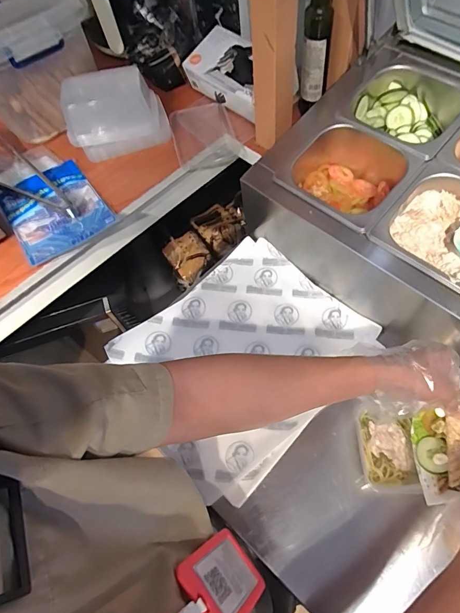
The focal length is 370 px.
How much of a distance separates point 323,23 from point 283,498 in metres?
0.758

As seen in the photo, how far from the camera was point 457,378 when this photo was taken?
442mm

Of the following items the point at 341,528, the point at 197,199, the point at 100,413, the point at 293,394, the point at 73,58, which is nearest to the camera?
the point at 100,413

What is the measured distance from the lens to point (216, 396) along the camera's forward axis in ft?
1.116

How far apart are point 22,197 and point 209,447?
56.5 centimetres

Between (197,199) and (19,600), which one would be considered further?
(197,199)

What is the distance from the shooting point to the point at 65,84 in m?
0.723

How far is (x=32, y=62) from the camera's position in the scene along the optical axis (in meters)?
0.690

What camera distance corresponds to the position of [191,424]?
335mm

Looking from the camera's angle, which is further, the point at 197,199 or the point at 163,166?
the point at 197,199

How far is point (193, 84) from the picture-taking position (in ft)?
2.725

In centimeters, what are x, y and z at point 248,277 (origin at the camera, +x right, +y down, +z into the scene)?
(3.7, -5.1, 67.6)

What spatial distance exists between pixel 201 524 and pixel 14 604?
0.666ft

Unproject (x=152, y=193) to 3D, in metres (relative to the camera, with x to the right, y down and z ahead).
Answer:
(-0.144, -0.214, 0.732)

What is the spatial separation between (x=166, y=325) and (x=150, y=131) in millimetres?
385

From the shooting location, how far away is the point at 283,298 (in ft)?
2.117

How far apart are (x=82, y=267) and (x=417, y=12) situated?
710 mm

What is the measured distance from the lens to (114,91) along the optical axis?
71.5 centimetres

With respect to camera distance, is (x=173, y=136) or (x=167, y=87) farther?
(x=167, y=87)

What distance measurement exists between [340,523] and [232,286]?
0.406 meters

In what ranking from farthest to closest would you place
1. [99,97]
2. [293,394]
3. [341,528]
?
[99,97], [341,528], [293,394]

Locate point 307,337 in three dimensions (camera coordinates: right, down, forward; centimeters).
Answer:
(13.2, 5.2, 60.3)

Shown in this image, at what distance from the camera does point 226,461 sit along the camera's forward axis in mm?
525
